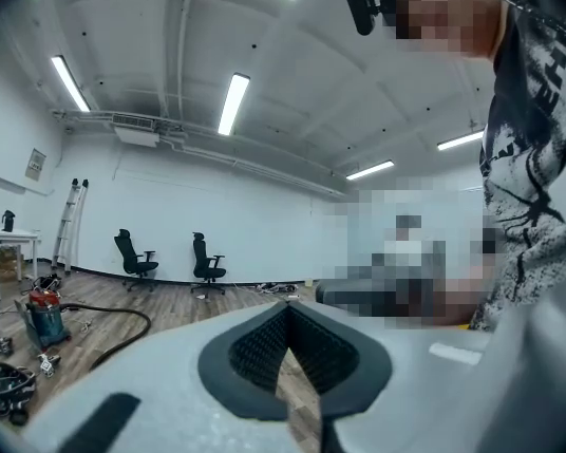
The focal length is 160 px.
Find which of the point at column 339, row 230 and the point at column 272, row 180 lies farther from the camera.
The point at column 339, row 230 sits farther back.
Looking at this photo, what's the depth of the point at column 209, row 223, in metres?
Its depth is about 3.38 meters.
Quick one: the point at column 225, row 270 nearer the lens than the point at column 380, row 183? Reply YES or NO.
YES
Please report the distance between the lens and the point at column 304, row 277. (in metres)
Looks like 4.46 meters.
Depth of the point at column 400, row 190 from the viewer, in metres?
The point at column 400, row 190 sits about 3.58 meters away.
